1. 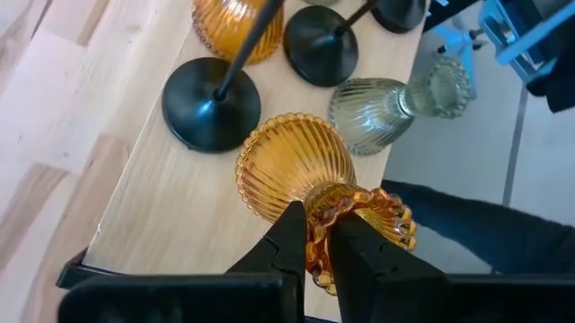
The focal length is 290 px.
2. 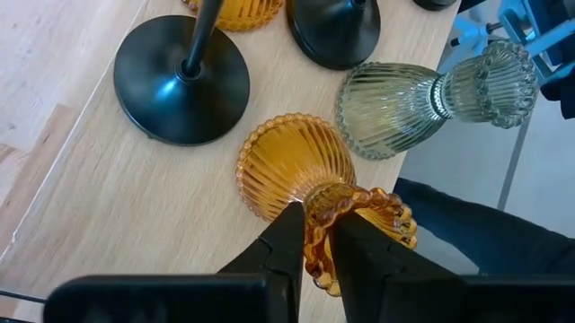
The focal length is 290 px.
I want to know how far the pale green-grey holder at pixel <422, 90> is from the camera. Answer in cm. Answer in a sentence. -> The depth is 16.1 centimetres.
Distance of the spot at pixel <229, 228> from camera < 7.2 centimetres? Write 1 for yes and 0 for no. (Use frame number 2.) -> 0
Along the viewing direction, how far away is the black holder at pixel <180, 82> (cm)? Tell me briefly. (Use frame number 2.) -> Approximately 13.4 centimetres.
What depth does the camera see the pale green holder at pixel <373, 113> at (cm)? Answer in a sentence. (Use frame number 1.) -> I'd estimate 22.3 centimetres.
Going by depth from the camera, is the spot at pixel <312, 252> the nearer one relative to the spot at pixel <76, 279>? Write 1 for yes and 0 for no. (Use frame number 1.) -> 1
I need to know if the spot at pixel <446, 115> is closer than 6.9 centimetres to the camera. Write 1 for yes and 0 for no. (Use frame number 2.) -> 0
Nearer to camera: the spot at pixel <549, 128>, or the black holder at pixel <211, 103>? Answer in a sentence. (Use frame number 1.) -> The closer one is the black holder at pixel <211, 103>.
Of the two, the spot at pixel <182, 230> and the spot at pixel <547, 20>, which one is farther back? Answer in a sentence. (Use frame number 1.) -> It would be the spot at pixel <547, 20>.
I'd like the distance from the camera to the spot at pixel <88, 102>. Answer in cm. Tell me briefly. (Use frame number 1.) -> Maybe 30.6 centimetres.
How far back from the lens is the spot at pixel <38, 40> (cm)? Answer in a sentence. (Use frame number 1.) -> The camera is 29.3 centimetres from the spot at pixel <38, 40>.
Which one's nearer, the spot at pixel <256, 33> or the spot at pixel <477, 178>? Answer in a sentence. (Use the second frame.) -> The spot at pixel <256, 33> is the nearer one.
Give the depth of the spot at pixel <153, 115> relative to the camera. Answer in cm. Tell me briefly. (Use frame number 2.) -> Close to 14.0 centimetres.
